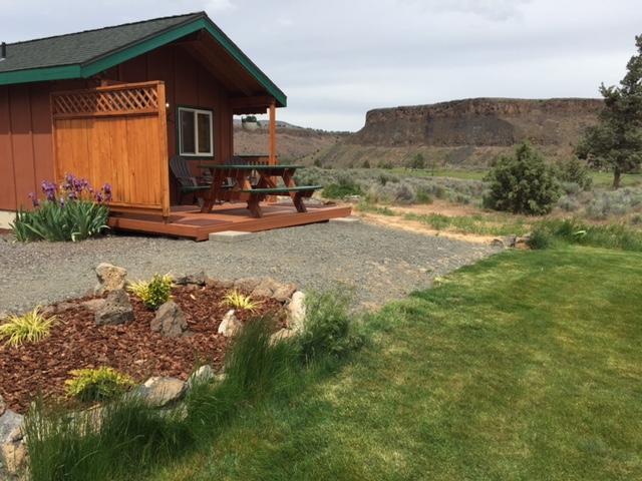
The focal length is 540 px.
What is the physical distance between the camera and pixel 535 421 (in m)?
3.03

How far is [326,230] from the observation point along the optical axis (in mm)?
9016

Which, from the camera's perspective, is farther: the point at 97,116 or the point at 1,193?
the point at 1,193

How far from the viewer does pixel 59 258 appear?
20.2ft

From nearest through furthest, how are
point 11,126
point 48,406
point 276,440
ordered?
1. point 48,406
2. point 276,440
3. point 11,126

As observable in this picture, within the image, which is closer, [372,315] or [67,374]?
[67,374]

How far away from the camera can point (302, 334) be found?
359 cm

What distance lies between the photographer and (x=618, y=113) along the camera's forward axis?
26359 millimetres

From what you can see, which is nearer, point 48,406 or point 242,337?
point 48,406

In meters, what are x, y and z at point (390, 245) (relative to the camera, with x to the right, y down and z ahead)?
(1.05, 0.07, 8.09)

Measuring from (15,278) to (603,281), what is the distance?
655cm

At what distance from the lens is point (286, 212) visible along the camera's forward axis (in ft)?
31.1

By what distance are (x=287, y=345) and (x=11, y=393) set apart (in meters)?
1.49

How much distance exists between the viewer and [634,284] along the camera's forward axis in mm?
6465

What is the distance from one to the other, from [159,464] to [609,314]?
4567 millimetres

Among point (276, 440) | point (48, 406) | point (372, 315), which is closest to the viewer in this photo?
point (48, 406)

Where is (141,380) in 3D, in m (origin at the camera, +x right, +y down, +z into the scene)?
(-0.98, 0.76, 2.93)

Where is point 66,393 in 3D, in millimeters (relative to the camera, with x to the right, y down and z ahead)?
(-1258, 757, 2656)

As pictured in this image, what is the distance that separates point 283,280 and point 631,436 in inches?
133

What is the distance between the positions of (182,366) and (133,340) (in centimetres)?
45

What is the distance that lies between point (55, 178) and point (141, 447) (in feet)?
22.9

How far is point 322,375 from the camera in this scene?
344cm

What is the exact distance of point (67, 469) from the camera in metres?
2.15
